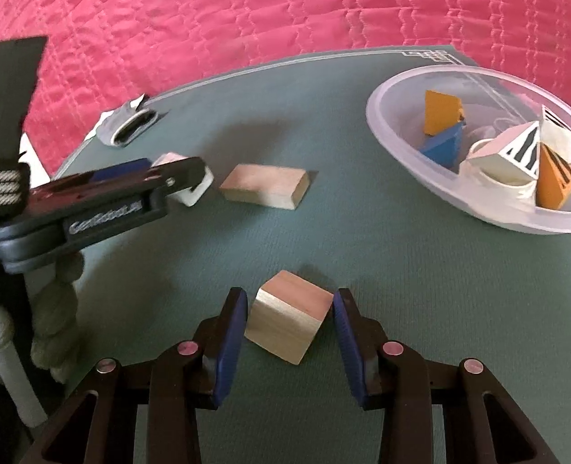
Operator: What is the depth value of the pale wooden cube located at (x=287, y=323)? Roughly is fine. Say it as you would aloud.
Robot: eleven centimetres
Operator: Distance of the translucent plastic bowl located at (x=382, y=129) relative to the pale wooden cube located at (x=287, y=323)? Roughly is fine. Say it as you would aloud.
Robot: thirteen centimetres
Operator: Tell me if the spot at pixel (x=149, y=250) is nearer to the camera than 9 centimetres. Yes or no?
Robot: no
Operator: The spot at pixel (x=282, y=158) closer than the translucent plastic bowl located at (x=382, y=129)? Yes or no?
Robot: no
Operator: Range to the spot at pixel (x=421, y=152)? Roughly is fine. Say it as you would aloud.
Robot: seventeen centimetres
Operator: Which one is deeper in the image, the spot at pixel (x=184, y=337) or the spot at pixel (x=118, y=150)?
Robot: the spot at pixel (x=118, y=150)
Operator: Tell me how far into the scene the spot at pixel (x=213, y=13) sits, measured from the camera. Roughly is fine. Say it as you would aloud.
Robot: thirty-nine centimetres
